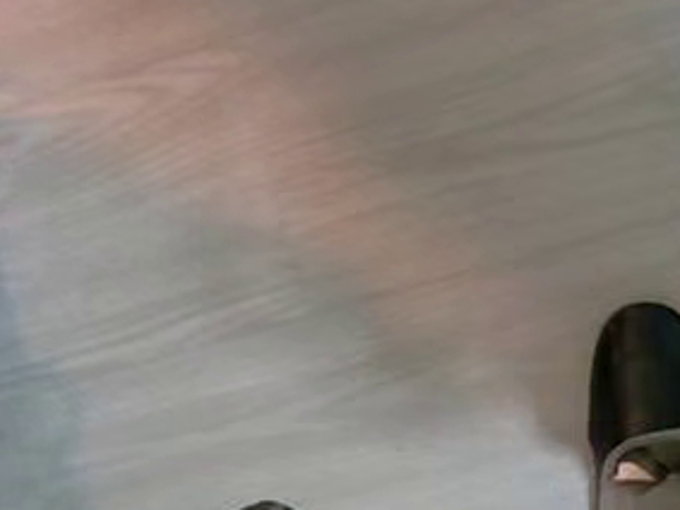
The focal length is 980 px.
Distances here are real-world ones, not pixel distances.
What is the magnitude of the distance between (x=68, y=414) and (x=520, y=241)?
32.6 centimetres

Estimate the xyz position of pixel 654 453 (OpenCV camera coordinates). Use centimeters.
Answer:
(10.2, 6.4, 30.7)

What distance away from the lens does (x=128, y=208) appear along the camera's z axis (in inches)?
26.65

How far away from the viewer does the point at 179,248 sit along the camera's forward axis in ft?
2.194

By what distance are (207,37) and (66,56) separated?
0.093 meters

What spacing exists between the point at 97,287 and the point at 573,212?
0.315m

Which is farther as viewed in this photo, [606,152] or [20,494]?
[20,494]

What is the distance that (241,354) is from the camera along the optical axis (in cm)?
66.1

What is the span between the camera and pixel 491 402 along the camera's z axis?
621 millimetres

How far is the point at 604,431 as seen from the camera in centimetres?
56.3

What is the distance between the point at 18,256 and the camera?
694mm

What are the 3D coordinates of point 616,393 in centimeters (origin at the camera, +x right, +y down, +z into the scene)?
(16.2, 8.1, 55.9)

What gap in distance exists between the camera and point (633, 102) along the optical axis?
587 millimetres

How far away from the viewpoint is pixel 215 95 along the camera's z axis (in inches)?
25.92

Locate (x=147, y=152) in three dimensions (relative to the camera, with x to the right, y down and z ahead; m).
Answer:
(-0.120, -0.063, 0.673)

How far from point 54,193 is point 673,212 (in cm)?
40.0

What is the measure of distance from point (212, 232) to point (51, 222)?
0.361 feet

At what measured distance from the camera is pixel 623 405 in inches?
21.72
